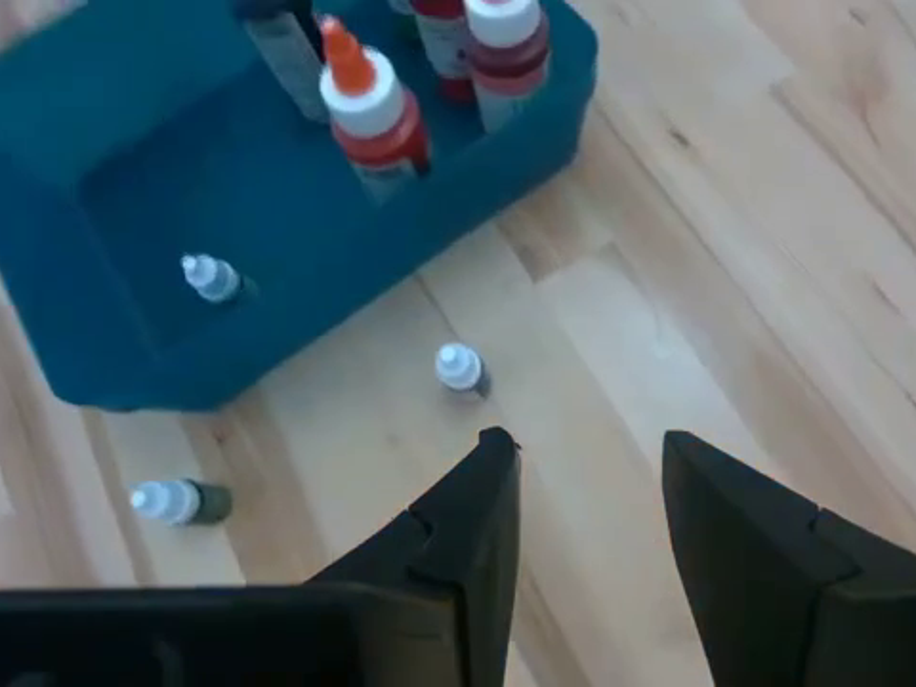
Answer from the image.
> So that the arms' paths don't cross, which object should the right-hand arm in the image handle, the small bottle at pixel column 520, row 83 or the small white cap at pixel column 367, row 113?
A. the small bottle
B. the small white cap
A
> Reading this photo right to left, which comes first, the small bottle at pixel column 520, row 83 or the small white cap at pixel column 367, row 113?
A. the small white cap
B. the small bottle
B
